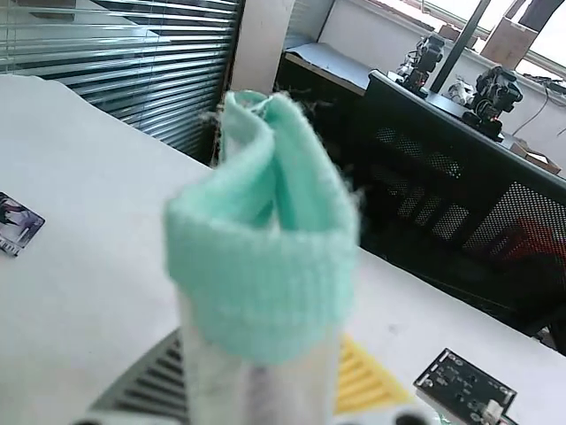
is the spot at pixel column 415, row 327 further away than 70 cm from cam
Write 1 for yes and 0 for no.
0
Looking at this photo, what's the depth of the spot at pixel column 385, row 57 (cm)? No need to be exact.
187 cm
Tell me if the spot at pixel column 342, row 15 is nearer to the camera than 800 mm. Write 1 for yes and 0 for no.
0
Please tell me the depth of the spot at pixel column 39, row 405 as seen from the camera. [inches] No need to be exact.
10 in
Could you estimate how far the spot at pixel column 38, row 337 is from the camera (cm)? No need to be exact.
28 cm
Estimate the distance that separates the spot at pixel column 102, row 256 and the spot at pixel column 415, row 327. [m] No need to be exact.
0.32 m
